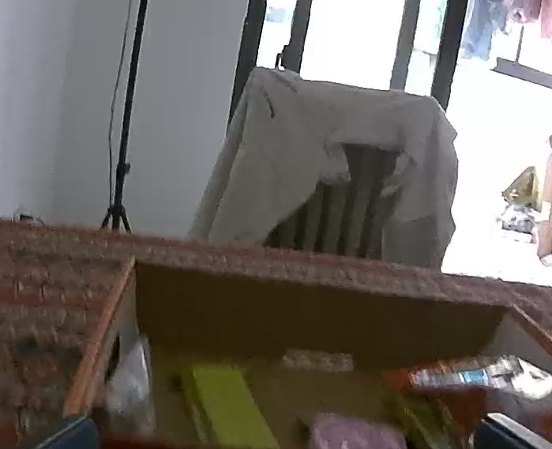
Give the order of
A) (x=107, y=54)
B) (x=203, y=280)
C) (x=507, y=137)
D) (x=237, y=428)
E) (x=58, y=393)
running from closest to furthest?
(x=237, y=428)
(x=58, y=393)
(x=203, y=280)
(x=107, y=54)
(x=507, y=137)

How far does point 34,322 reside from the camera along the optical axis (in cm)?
46.2

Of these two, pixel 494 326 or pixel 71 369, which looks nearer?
pixel 71 369

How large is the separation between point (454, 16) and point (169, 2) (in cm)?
104.2

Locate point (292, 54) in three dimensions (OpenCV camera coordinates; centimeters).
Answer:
(5.7, -60.6, 204.5)

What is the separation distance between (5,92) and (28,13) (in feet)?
0.756

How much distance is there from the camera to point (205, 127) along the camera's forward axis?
2003 mm

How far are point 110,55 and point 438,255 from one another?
1.250 m

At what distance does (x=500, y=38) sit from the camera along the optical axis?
103.00 inches

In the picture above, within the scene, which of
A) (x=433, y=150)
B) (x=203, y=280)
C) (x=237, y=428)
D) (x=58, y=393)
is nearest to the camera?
(x=237, y=428)

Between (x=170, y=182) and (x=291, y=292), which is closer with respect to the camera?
(x=291, y=292)

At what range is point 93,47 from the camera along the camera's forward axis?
6.092 feet

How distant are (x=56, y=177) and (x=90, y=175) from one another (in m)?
0.126

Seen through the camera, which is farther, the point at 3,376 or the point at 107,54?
the point at 107,54

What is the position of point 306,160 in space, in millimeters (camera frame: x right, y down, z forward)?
(65, -139, 1285)

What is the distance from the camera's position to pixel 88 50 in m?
1.860

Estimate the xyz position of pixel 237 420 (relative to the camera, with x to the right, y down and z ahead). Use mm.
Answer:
(-24, 120, 349)

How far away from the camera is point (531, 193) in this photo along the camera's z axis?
394.6 centimetres

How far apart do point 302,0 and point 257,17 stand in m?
0.172

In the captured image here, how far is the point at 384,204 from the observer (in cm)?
130.8

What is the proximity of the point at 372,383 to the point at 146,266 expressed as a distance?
0.669 ft

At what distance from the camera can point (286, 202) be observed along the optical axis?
4.241 feet

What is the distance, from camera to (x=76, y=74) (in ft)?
6.156
